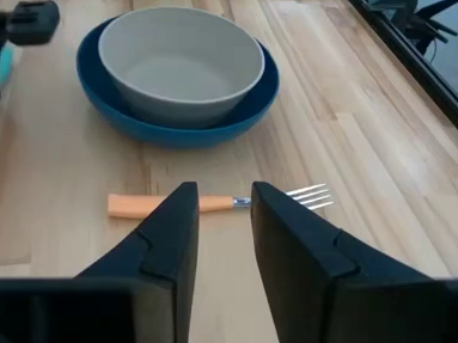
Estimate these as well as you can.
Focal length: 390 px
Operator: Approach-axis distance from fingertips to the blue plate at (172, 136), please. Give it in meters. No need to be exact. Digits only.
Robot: 0.23
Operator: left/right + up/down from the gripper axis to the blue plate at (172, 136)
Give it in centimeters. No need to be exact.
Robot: left by 3 / down by 7
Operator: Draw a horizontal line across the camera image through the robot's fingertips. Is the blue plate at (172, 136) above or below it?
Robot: above
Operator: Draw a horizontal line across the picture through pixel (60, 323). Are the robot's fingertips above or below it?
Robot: above
